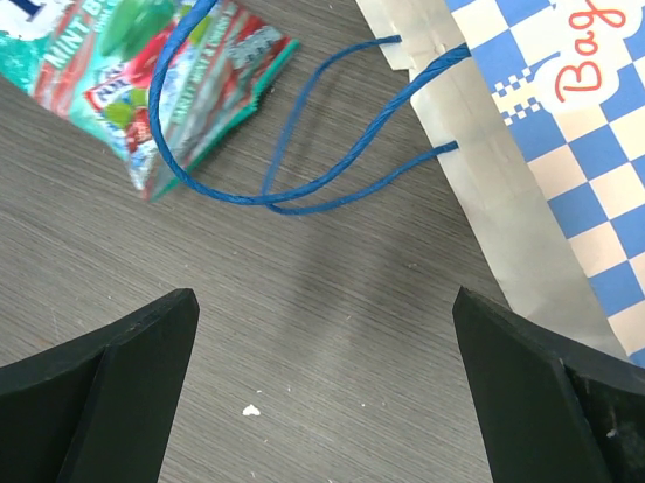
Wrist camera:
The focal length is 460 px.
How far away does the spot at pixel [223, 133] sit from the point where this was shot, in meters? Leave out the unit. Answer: 0.288
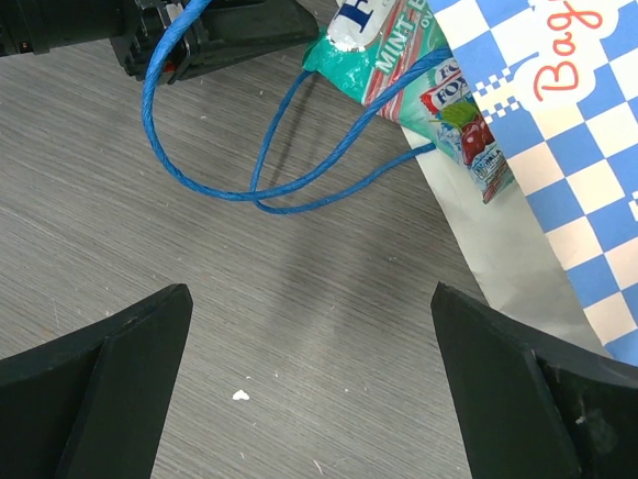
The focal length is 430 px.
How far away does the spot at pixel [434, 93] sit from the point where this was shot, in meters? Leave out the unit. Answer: 0.231
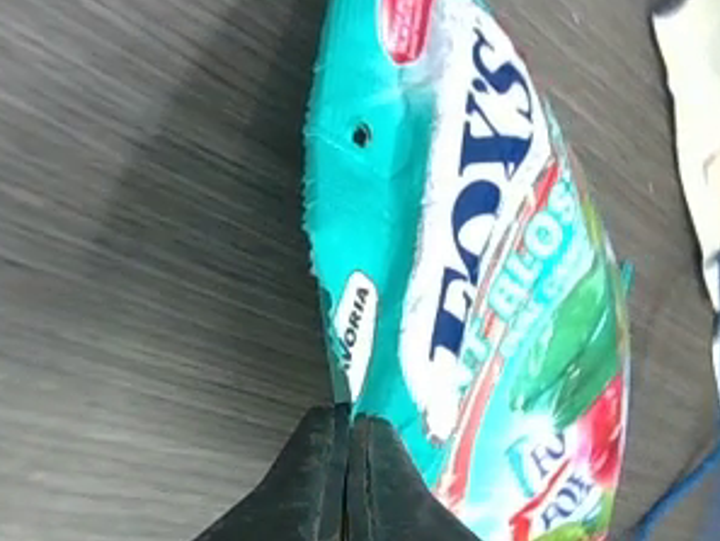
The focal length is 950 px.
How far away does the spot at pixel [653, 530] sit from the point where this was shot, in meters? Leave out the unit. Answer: 0.354
